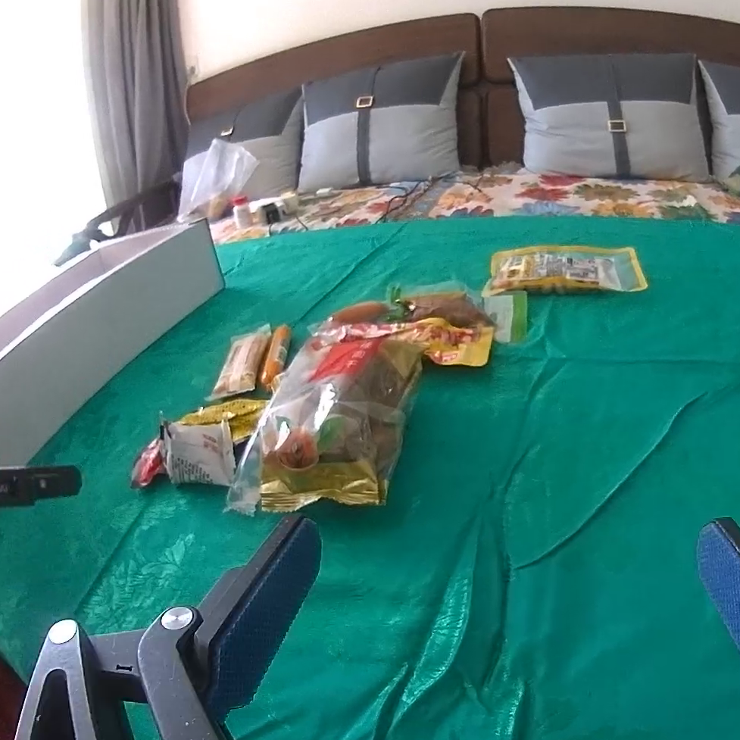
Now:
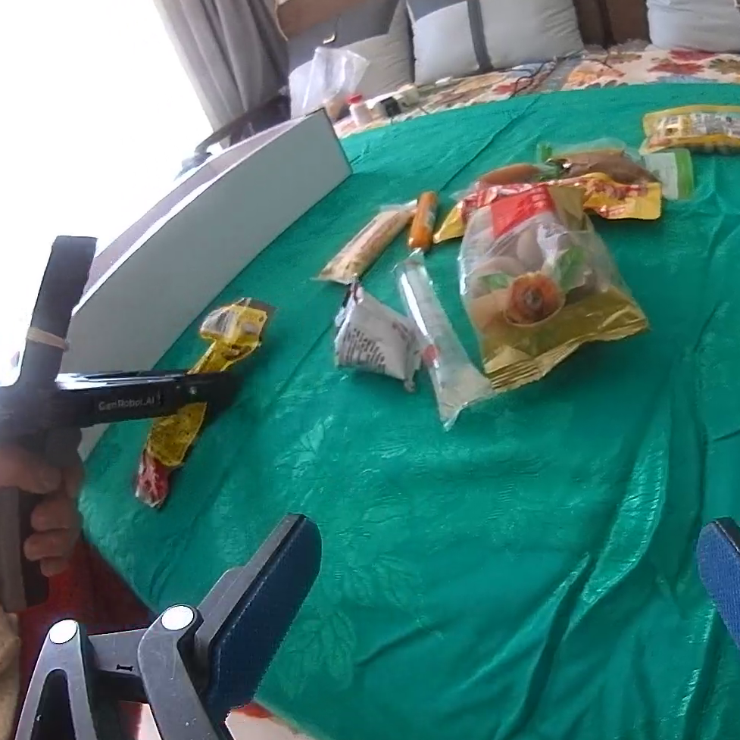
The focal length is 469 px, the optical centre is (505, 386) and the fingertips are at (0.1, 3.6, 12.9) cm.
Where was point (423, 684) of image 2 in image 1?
out of view
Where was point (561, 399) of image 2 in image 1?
[380, 535]
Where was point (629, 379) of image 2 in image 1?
[442, 516]
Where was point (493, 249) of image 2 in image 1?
[302, 392]
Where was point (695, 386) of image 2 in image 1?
[502, 522]
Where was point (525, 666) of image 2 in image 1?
out of view
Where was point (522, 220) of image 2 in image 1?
[328, 374]
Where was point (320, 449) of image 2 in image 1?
[181, 563]
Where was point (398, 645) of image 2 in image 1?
[254, 735]
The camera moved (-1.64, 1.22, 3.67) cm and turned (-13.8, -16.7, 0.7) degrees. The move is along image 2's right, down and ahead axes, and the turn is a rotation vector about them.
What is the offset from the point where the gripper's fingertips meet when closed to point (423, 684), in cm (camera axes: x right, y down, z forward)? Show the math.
Same point in image 1: out of view, so can't triangulate
Depth by eye: about 13.8 cm
Right of the camera: about -2.9 cm
Down from the camera: about 10.4 cm
From the fingertips = (right, down, depth) - fingertips = (-2.9, 10.4, 13.8) - (0.1, 3.6, 12.9) = (-3.0, 6.8, 0.9) cm
Between the fingers? no
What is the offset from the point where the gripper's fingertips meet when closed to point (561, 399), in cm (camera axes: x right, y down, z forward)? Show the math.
Same point in image 1: (380, 535)
Lens distortion: too large to triangulate
Depth by eye: about 20.9 cm
Right of the camera = (x - centre x) * depth / focal length = (561 - 505) * 20.9 / 469 = 2.5 cm
Down from the camera = (y - centre y) * depth / focal length = (399 - 386) * 20.9 / 469 = 0.6 cm
From the fingertips = (right, down, depth) - fingertips = (2.5, 0.6, 20.9) - (0.1, 3.6, 12.9) = (2.4, -3.0, 8.0) cm
Between the fingers? no
